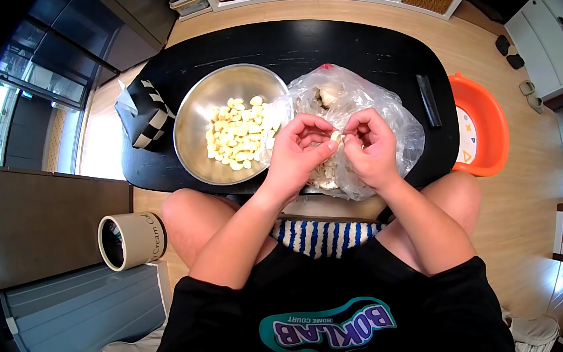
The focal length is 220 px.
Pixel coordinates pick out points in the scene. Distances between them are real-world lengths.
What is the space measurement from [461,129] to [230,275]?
2.867 ft

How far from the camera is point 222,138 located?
0.459 metres

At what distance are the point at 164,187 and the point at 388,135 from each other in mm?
510

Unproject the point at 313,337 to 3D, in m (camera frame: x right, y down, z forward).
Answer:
(0.036, 0.203, 0.213)

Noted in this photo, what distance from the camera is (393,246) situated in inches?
15.05

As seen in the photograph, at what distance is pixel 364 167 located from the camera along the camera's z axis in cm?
26.2

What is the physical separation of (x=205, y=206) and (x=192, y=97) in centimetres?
23.6

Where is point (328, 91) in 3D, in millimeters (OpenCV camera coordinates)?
(91, -173, 404)

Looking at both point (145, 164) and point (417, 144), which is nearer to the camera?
point (417, 144)

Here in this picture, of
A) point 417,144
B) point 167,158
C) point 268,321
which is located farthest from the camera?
point 167,158

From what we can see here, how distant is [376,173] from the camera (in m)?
0.262

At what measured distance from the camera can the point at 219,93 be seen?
457mm

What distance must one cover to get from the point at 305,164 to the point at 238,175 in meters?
0.219

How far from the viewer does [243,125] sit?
1.486ft

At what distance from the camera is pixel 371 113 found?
0.793ft

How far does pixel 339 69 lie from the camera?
0.382 m

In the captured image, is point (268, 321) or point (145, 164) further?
point (145, 164)

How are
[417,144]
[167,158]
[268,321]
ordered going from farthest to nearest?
1. [167,158]
2. [417,144]
3. [268,321]

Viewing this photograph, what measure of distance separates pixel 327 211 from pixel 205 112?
59.8cm

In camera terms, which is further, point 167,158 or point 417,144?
point 167,158

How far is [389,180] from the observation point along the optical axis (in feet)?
0.880

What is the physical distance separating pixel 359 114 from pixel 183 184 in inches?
16.22

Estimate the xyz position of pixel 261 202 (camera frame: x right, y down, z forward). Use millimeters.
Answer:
(-28, 36, 294)
